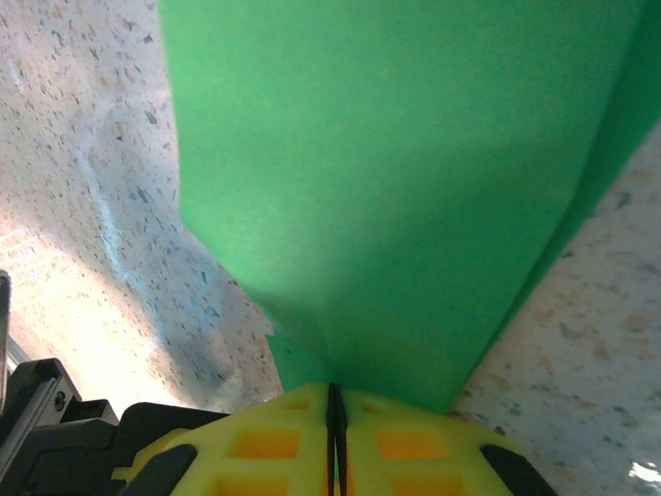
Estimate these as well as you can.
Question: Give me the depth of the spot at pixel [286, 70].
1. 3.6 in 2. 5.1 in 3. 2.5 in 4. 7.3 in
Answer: 3

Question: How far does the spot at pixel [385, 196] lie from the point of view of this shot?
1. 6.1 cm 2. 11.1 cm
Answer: 1

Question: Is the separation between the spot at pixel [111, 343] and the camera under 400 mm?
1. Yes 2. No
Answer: 1

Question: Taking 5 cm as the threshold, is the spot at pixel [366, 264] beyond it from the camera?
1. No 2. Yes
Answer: 2

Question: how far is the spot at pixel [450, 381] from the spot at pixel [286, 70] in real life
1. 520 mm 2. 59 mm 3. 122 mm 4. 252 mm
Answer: 2

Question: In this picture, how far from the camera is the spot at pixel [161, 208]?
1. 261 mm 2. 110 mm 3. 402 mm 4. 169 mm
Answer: 2

